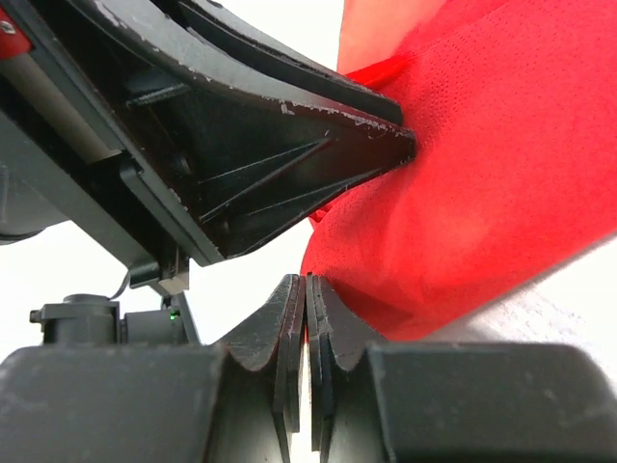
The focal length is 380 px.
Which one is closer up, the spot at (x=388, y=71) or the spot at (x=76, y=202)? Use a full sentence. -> Of the spot at (x=388, y=71) and the spot at (x=76, y=202), the lower depth value goes to the spot at (x=76, y=202).
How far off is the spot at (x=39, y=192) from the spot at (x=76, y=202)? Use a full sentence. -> The spot at (x=76, y=202) and the spot at (x=39, y=192) sit about 0.8 cm from each other.
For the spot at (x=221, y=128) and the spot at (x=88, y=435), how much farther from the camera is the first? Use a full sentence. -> Depth-wise, the spot at (x=221, y=128) exceeds the spot at (x=88, y=435) by 7.5 cm.
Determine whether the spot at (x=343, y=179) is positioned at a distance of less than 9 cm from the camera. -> no
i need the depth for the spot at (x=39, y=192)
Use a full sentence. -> The distance between the lens and the spot at (x=39, y=192) is 8.9 cm.
